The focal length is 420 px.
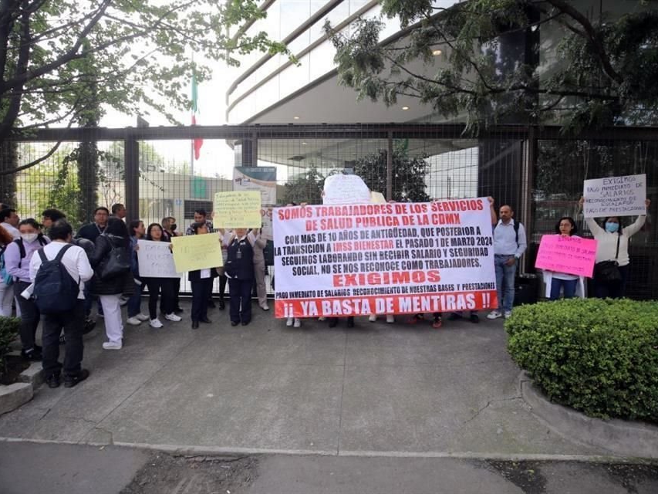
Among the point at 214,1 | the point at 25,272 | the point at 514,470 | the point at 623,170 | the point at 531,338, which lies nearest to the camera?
the point at 514,470

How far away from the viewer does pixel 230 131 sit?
781 centimetres

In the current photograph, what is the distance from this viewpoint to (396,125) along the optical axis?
746 centimetres

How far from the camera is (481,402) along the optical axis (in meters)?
4.16

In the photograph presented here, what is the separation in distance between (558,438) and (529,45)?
29.1 ft

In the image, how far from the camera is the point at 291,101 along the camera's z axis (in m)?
18.5

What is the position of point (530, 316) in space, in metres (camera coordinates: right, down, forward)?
(1.99, 0.68, 4.05)

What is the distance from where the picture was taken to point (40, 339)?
19.9 ft

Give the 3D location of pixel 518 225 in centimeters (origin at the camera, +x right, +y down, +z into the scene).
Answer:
(299, -33, 646)

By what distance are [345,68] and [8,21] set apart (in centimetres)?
422

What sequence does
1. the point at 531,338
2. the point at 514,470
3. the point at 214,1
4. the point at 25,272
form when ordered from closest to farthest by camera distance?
the point at 514,470, the point at 531,338, the point at 25,272, the point at 214,1

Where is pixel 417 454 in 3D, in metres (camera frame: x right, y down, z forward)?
(0.73, 1.69, 3.38)

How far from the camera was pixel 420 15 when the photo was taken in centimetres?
609

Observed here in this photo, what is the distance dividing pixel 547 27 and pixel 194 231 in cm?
911

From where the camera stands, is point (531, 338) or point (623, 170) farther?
point (623, 170)

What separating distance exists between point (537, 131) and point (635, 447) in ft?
18.4

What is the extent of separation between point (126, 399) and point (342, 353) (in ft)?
8.15

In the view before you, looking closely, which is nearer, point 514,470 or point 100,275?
point 514,470

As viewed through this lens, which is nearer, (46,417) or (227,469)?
(227,469)

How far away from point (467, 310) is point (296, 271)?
2641 mm

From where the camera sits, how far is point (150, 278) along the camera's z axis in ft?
21.5

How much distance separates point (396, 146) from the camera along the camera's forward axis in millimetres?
7549

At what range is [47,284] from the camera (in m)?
4.48
